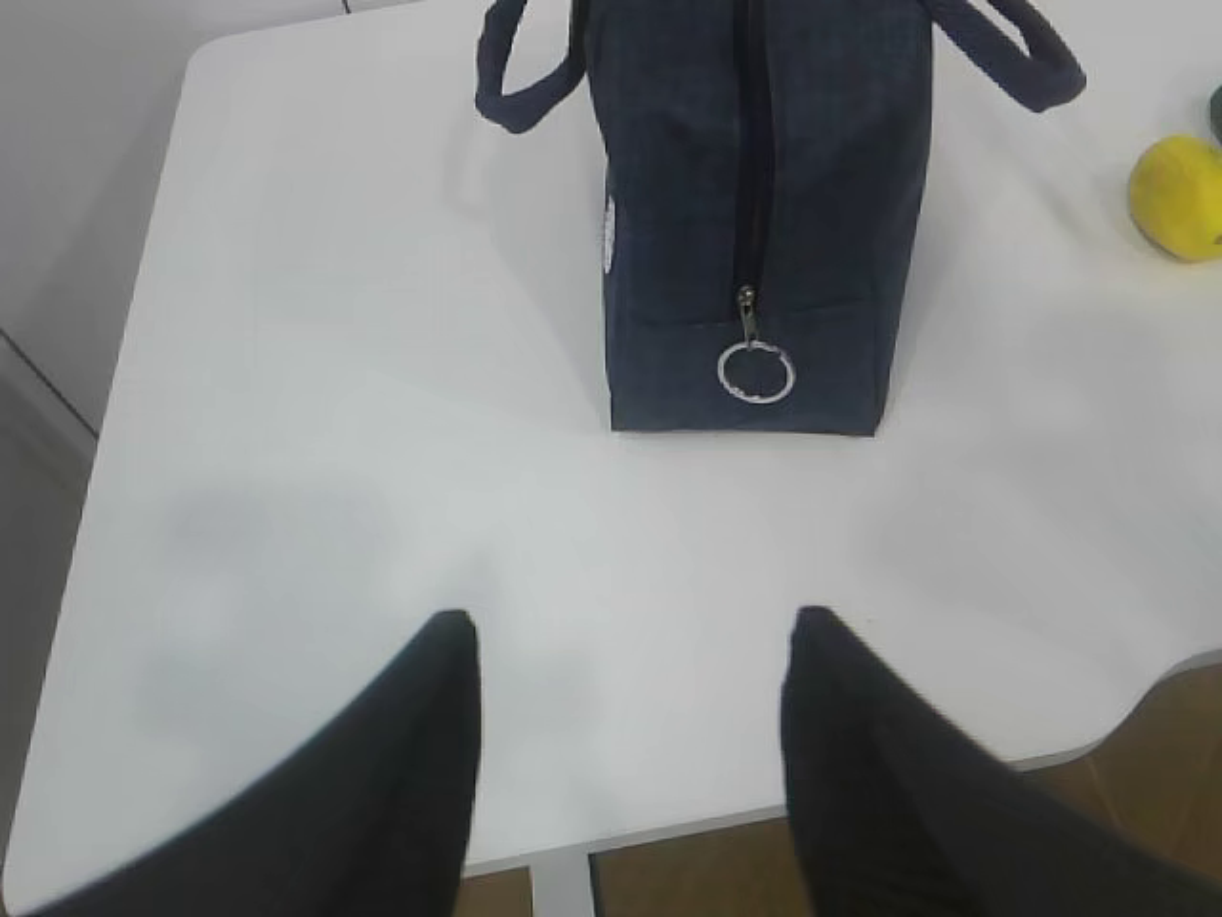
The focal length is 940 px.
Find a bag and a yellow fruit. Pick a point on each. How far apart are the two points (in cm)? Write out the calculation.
Bag: pixel (766, 123), depth ≈ 29.4 cm
Yellow fruit: pixel (1177, 176), depth ≈ 41.0 cm
Difference in the image plane ≈ 19.7 cm
Depth difference = 41.0 − 29.4 = 11.6 cm
Distance = √(difference in the image plane² + depth difference²) = √(19.7² + 11.6²) = 22.9 cm
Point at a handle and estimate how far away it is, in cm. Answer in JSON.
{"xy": [1041, 77], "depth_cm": 32.0}
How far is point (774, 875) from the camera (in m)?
0.320
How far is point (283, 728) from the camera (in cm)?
36.2
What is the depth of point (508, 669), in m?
0.363
